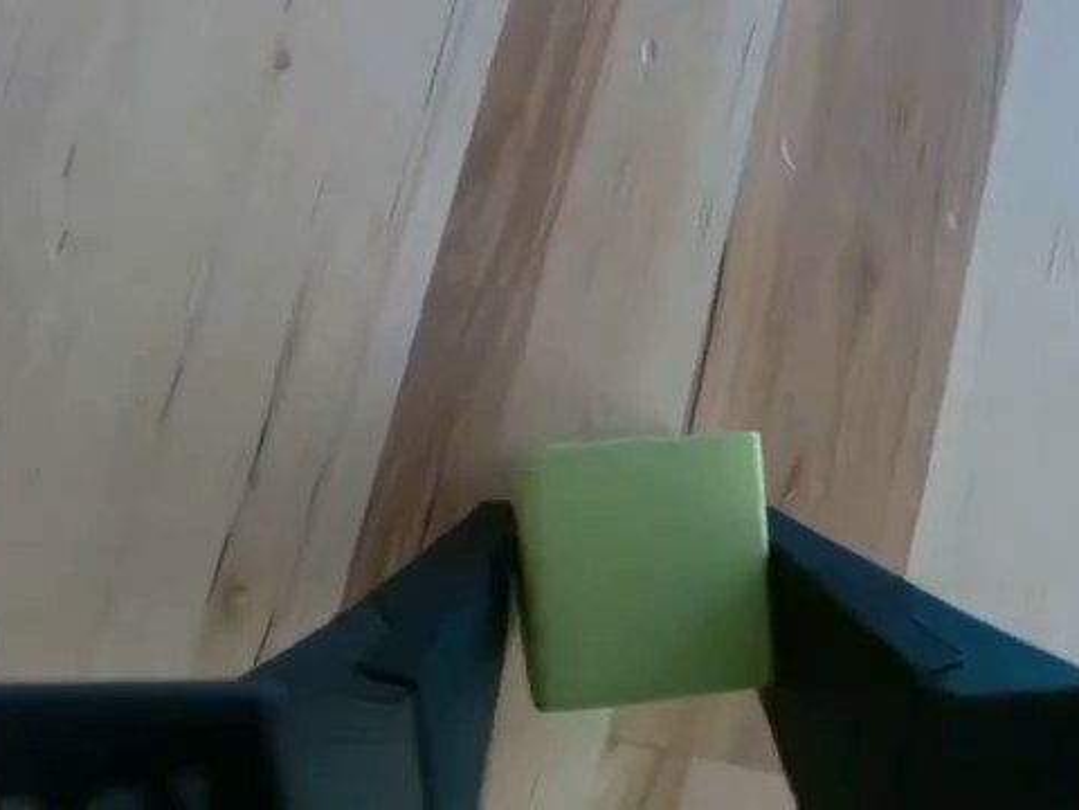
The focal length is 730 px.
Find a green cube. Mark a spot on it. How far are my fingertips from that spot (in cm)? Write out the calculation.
Where the fingertips would meet: at (630, 533), depth ≈ 10.9 cm
Green cube: at (639, 507), depth ≈ 8.8 cm
Forward = object depth - fingertip depth = 8.8 - 10.9 = -2.1 cm
Right of the fingertips ≈ -0.1 cm
Down from the fingertips ≈ -0.7 cm
Total distance = √(forward² + right² + down²) = √((-2.1)² + (-0.1)² + (-0.7)²) = 2.2 cm
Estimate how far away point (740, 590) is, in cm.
8.8
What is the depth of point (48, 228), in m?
0.10
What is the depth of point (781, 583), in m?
0.09
